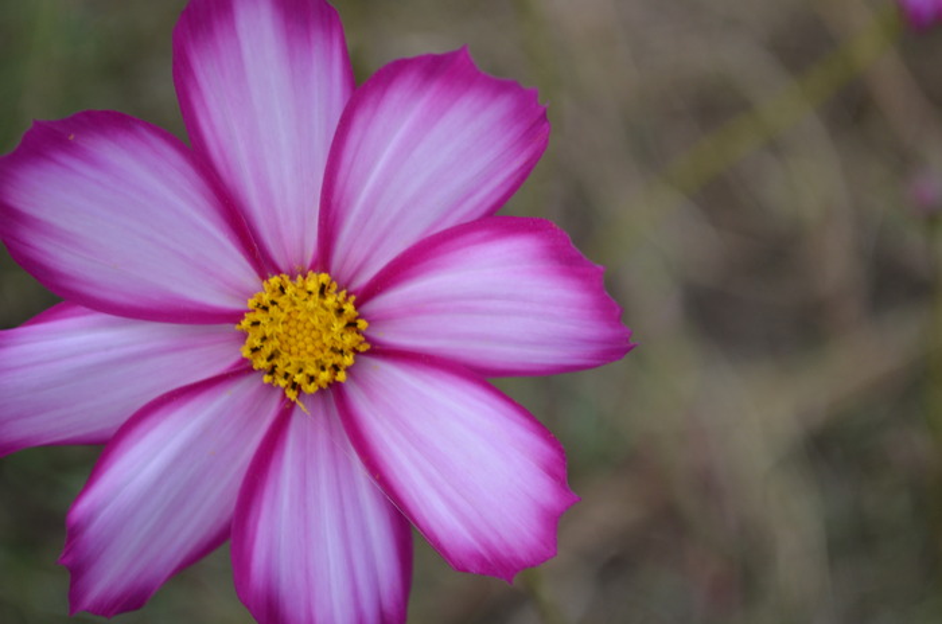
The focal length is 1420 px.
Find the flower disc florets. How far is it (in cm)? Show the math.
Pixel: (303, 332)
Edge pixels: (250, 299), (351, 365)
Span in pixels = sqrt((351 - 250)**2 + (365 - 299)**2) = 121 px
Actual span ~ 1.4 cm
Depth = focal length * actual span / span in pixels = 1420 * 1.4 / 121 = 16.4 cm
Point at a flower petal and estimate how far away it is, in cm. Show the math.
Pixel: (497, 300)
Edge pixels: (365, 289), (618, 314)
Span in pixels = sqrt((618 - 365)**2 + (314 - 289)**2) = 254 px
Actual span ~ 2.8 cm
Depth = focal length * actual span / span in pixels = 1420 * 2.8 / 254 = 15.7 cm
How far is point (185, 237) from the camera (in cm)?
16.1
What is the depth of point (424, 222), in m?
0.162
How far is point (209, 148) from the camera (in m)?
0.160
